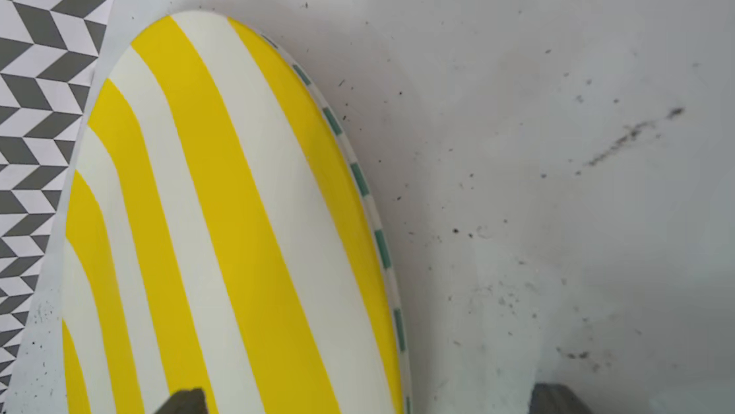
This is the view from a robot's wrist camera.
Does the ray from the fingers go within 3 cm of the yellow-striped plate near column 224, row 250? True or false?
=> false
